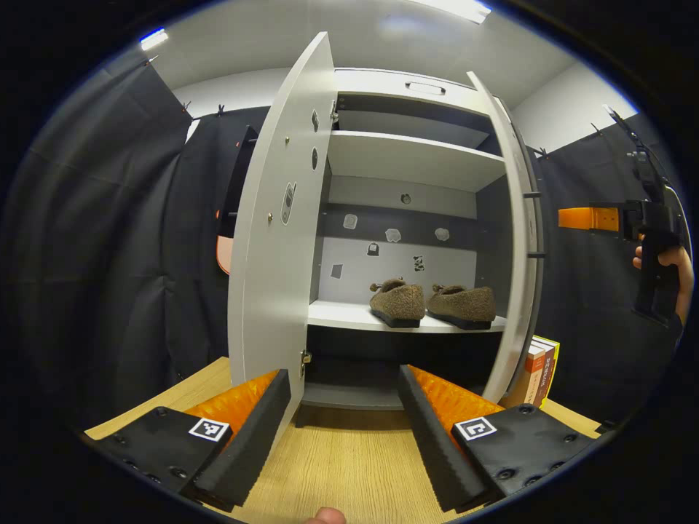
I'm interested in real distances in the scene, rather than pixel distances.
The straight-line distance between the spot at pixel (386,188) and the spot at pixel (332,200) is 17.3 centimetres.
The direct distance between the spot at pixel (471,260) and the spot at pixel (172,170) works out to 128.4 centimetres.
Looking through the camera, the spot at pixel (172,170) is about 76.1 centimetres away.
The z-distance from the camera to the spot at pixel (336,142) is 47.6 centimetres.
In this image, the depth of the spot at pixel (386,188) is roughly 67.5 centimetres.
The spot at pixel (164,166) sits 70.9 centimetres from the camera.
